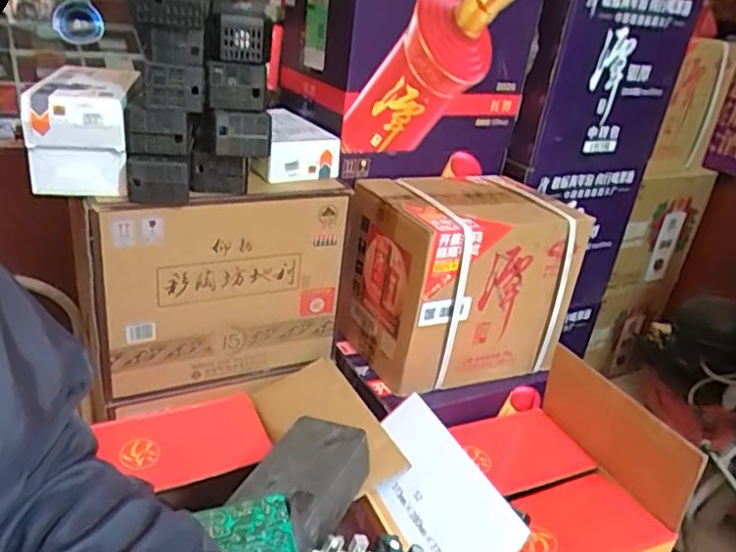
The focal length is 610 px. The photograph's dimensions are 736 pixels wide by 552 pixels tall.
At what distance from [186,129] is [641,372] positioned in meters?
1.32

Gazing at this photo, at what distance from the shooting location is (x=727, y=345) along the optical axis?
1220 millimetres

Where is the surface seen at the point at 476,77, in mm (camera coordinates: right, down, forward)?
(172, -317, 982)

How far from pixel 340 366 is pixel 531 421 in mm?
332

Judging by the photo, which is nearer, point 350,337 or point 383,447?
point 383,447

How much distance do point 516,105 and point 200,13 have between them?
1.823ft

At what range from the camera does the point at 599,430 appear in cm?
94.4

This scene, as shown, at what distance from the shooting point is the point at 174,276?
83.6cm

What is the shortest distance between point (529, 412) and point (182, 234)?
25.12 inches

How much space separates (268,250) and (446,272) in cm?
26.0

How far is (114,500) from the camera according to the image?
31.2cm

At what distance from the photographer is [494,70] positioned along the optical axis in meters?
0.99

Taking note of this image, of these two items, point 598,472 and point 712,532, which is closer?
point 598,472

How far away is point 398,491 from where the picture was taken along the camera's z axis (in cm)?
81.0

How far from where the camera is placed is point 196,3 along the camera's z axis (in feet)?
2.21

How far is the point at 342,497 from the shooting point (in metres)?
0.74

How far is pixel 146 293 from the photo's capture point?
0.82 meters

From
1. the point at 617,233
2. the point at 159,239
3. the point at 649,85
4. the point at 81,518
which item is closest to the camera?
the point at 81,518

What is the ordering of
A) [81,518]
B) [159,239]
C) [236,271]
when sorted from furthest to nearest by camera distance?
[236,271]
[159,239]
[81,518]

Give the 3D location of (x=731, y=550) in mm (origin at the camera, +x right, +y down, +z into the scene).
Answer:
(672, 509, 1169)

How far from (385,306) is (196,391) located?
0.33 meters

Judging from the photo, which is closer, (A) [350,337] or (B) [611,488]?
(B) [611,488]

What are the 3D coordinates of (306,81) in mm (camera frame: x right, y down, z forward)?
(-100, -315, 980)
